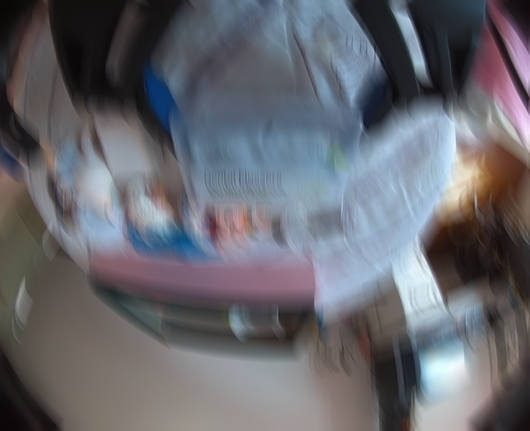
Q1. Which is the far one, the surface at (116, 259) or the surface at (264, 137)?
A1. The surface at (116, 259) is deeper.

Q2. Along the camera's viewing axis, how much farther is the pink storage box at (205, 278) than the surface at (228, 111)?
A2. by 11.3 centimetres

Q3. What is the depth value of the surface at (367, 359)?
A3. It's about 96.6 centimetres away.

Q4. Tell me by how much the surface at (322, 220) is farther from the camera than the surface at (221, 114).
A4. Looks like 6.0 centimetres.

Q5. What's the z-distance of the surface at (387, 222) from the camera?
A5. It's about 15.7 centimetres away.

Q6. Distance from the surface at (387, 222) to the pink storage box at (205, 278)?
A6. approx 17.8 centimetres

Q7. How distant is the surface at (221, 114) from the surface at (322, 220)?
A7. That's roughly 9.4 centimetres.

